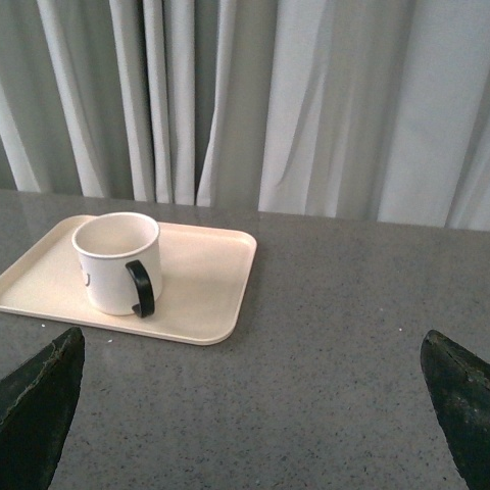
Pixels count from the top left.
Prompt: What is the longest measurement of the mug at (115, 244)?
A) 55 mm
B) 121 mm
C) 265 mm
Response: B) 121 mm

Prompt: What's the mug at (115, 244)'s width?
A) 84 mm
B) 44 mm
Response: A) 84 mm

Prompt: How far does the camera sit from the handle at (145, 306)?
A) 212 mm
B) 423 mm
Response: B) 423 mm

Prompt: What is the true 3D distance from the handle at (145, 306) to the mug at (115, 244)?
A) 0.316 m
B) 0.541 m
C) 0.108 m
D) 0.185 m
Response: C) 0.108 m

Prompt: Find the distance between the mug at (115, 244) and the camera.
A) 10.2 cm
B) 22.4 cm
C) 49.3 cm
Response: C) 49.3 cm

